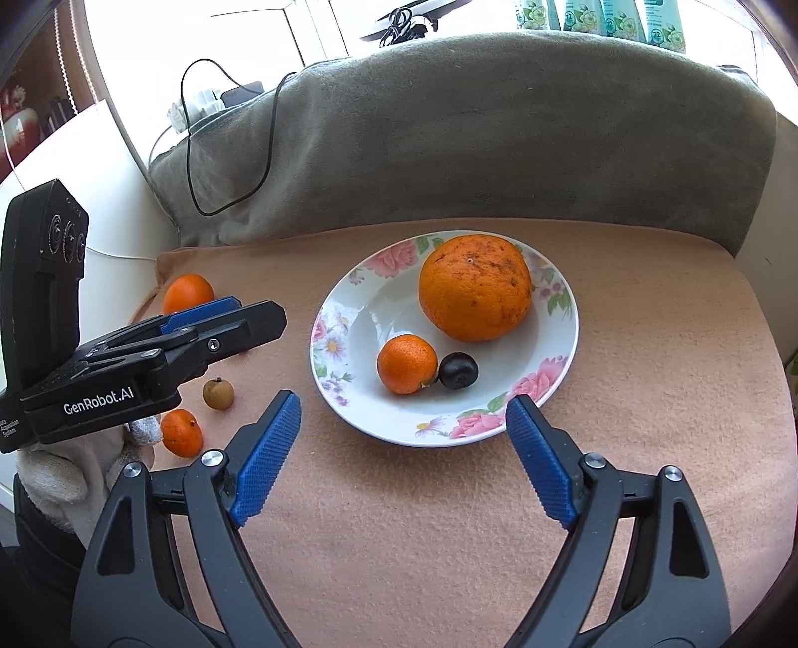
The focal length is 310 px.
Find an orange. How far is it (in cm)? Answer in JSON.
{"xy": [475, 282], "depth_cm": 17.2}
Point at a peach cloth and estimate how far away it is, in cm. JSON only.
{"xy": [375, 543], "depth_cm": 13.5}
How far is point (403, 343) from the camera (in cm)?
18.1
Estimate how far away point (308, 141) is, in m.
0.251
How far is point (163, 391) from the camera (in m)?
0.082
